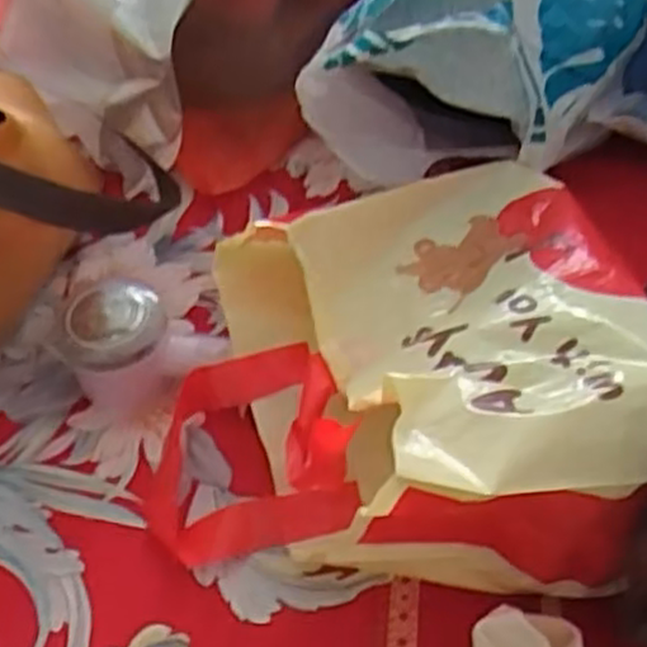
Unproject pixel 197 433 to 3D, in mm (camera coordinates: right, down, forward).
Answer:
(-90, 79, 627)

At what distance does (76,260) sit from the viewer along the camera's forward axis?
29.64 inches

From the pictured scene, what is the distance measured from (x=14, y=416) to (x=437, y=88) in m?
0.429

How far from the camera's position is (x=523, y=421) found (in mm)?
435

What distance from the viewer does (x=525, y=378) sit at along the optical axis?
18.62 inches

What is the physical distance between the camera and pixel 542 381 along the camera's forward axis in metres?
0.469

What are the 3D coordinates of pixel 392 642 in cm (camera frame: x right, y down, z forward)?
(4.2, 19.2, 51.8)

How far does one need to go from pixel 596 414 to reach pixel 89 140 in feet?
1.912

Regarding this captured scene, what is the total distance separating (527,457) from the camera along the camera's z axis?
16.70 inches

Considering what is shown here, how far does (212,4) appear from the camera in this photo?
81.1 cm

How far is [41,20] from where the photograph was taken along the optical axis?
760 millimetres

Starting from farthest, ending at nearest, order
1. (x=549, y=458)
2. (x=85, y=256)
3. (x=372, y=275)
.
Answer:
(x=85, y=256), (x=372, y=275), (x=549, y=458)

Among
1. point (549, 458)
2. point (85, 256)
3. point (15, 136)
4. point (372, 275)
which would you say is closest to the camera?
point (549, 458)

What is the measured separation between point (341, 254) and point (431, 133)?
230mm

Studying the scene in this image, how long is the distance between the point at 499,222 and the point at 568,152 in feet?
0.502

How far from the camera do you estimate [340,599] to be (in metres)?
0.538

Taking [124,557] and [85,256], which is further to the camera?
[85,256]

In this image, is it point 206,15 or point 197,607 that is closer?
point 197,607

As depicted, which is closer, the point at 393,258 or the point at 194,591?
the point at 194,591

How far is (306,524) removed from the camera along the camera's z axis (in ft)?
1.838

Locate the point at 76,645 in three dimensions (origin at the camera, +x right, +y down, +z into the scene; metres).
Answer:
(-0.151, 0.198, 0.545)

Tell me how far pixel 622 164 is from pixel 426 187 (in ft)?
0.704

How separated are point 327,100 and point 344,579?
402mm
